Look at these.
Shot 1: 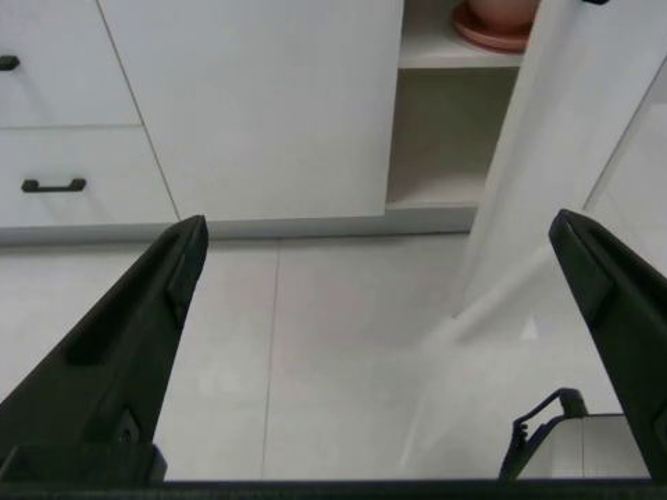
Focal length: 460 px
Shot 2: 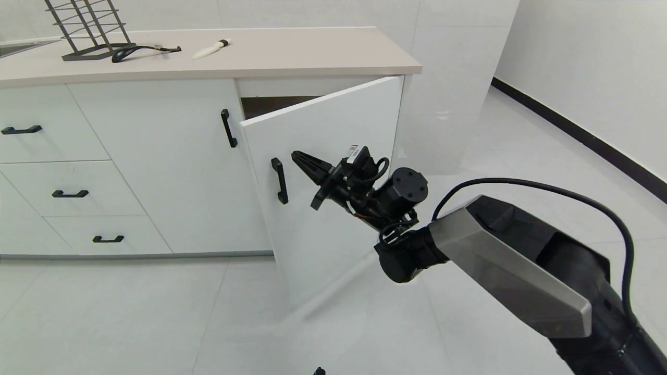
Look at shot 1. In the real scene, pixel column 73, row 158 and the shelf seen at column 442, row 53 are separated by 605 millimeters, point to point.
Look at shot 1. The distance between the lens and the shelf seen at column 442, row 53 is 665 millimeters.
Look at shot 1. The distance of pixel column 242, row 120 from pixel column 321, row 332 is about 382 millimeters.
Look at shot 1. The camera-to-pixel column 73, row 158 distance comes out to 756 millimeters.
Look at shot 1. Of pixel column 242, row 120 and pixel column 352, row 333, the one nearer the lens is pixel column 242, row 120.
